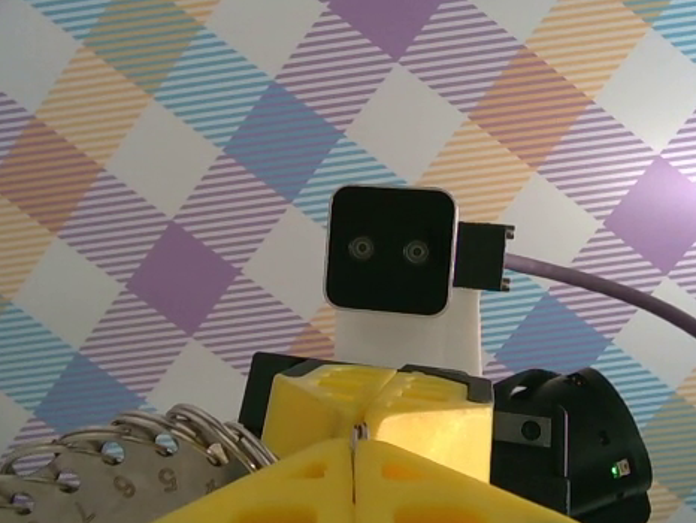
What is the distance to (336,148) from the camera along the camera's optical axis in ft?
1.931

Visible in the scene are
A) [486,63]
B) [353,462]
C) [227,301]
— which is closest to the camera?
[353,462]

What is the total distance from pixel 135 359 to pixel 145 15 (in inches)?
13.86

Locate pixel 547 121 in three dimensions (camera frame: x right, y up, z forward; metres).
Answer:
(0.198, 0.139, 0.577)

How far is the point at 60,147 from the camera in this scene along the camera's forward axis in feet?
1.955

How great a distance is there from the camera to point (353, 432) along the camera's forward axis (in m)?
0.100

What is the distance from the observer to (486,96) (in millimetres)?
576

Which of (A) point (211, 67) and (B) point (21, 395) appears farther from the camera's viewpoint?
(B) point (21, 395)

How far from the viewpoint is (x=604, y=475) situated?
9.28 inches

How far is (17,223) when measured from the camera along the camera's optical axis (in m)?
0.607

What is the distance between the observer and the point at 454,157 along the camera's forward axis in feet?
1.922

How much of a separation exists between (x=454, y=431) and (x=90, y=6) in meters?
0.610

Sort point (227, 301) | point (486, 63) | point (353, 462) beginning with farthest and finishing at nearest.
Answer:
1. point (227, 301)
2. point (486, 63)
3. point (353, 462)

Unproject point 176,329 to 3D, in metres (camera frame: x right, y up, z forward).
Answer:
(-0.180, -0.071, 0.619)

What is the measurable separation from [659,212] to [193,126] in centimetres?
47.9

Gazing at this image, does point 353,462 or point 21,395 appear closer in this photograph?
point 353,462

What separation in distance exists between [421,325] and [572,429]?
0.092 metres

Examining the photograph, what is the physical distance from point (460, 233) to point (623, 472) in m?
0.128

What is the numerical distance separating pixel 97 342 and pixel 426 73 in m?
0.440

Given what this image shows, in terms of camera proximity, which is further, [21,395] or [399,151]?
[21,395]

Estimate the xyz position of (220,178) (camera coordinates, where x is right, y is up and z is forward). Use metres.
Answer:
(-0.130, 0.084, 0.597)

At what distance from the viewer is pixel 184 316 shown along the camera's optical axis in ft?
2.024

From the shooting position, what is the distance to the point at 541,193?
58.8cm
